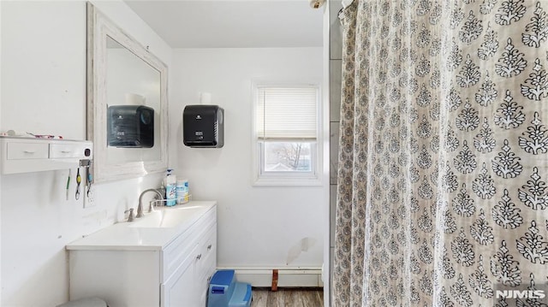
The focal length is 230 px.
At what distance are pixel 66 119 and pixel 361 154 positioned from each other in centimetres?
142

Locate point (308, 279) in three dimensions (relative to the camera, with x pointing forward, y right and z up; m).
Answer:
(2.26, 0.34, -1.23)

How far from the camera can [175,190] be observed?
6.87ft

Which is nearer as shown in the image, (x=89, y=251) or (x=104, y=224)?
(x=89, y=251)

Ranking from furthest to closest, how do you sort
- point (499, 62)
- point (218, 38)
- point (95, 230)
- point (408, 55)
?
1. point (218, 38)
2. point (95, 230)
3. point (408, 55)
4. point (499, 62)

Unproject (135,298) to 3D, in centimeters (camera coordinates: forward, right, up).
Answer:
(118, -71, -74)

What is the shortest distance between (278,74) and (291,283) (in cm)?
207

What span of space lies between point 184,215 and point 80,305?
0.81 metres

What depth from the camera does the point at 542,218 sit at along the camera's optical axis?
324mm

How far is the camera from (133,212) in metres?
1.60

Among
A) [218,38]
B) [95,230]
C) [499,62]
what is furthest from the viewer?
[218,38]

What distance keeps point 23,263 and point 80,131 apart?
0.65 m

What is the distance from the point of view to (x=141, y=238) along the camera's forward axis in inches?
49.9

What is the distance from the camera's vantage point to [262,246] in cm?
230

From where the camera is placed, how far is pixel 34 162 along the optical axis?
0.88 m

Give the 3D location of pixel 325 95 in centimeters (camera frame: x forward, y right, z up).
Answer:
(124, 28, 31)

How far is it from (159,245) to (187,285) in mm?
510

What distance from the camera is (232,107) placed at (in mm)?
2311

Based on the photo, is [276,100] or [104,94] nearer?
[104,94]

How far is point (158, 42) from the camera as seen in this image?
6.72ft

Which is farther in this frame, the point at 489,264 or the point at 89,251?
the point at 89,251

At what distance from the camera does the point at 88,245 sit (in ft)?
3.82

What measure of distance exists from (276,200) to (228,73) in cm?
136
